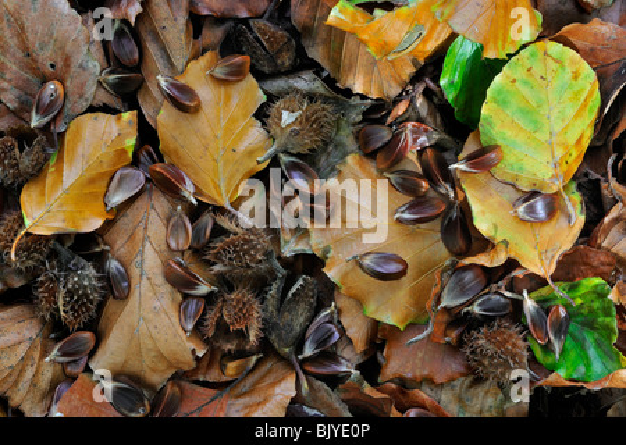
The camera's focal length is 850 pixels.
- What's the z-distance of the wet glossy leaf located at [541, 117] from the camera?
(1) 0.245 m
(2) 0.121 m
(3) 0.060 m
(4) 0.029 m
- (1) 0.245 m
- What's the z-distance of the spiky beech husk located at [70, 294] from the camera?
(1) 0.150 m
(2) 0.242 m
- (2) 0.242 m
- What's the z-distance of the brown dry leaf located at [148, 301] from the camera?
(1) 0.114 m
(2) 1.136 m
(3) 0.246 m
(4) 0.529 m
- (3) 0.246 m
